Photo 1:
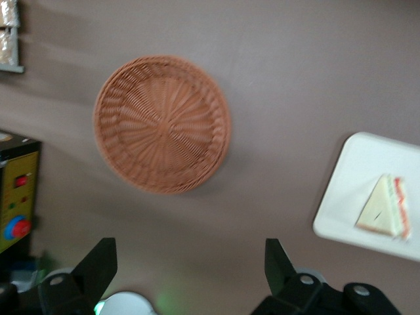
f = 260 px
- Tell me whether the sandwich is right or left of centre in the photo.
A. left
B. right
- B
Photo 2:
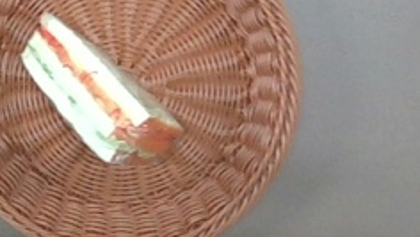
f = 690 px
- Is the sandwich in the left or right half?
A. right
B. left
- B
